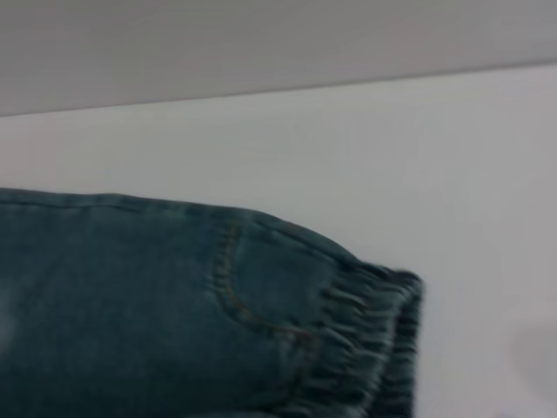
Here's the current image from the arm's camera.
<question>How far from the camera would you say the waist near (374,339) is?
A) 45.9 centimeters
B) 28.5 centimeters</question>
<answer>B</answer>
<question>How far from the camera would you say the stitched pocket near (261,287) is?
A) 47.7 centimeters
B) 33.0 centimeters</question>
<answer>B</answer>
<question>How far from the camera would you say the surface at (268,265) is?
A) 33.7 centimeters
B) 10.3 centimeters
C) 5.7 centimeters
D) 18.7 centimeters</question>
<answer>A</answer>
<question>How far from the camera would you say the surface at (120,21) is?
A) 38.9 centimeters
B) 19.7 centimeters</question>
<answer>A</answer>
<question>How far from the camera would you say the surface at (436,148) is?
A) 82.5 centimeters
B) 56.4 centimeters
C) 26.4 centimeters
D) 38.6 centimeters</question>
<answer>D</answer>
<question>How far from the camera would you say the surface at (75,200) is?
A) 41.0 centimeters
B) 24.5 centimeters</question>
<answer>A</answer>
